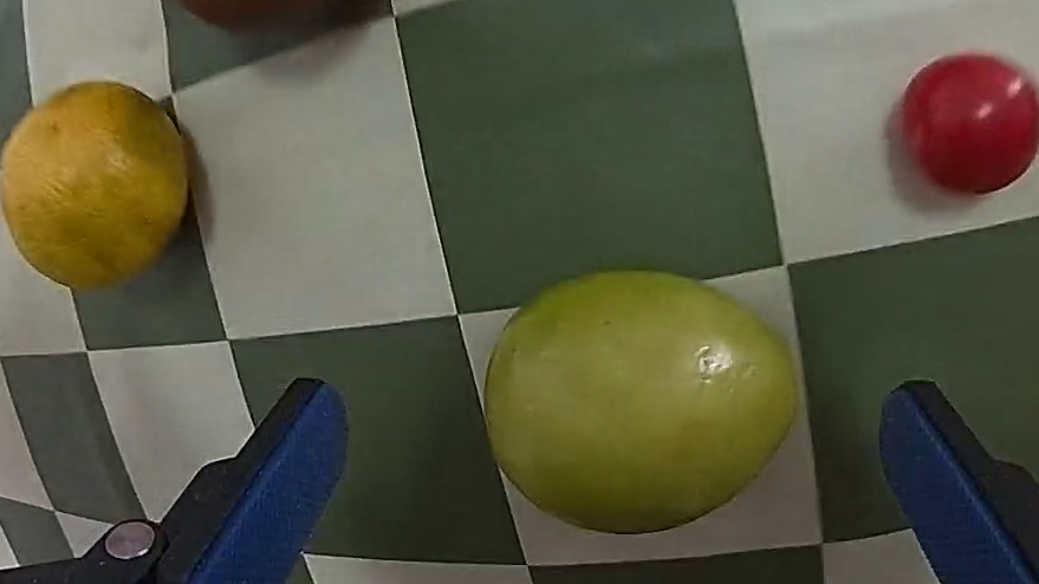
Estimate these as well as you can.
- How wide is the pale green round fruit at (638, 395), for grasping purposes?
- 5.9 centimeters
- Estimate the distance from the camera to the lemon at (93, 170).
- 14.6 centimeters
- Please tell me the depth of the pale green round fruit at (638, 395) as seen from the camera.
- 12.4 centimeters
